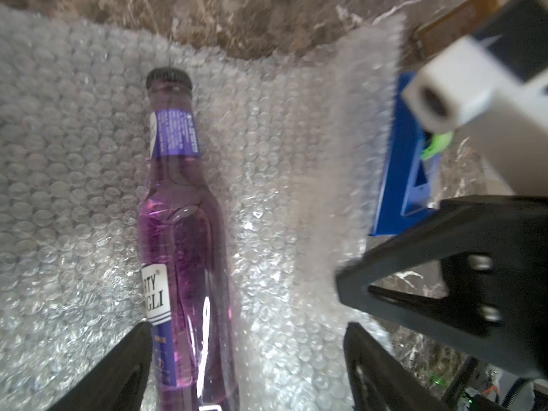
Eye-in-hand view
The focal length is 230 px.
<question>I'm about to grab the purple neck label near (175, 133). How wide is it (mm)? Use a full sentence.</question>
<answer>The width of the purple neck label near (175, 133) is 24 mm.</answer>
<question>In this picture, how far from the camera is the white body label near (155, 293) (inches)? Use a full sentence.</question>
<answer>The z-distance from the camera to the white body label near (155, 293) is 5.0 in.</answer>
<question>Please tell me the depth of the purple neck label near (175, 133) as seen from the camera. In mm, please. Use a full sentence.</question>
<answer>The camera is separated from the purple neck label near (175, 133) by 139 mm.</answer>
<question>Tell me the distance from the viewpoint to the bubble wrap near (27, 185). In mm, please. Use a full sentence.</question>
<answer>The depth of the bubble wrap near (27, 185) is 136 mm.</answer>
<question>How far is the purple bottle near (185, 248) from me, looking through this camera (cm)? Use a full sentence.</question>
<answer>From where the picture was taken, the purple bottle near (185, 248) is about 13.0 cm away.</answer>
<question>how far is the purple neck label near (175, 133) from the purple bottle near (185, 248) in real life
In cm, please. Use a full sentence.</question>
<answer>Measured in 3D, the distance from the purple bottle near (185, 248) to the purple neck label near (175, 133) is 6.4 cm.</answer>
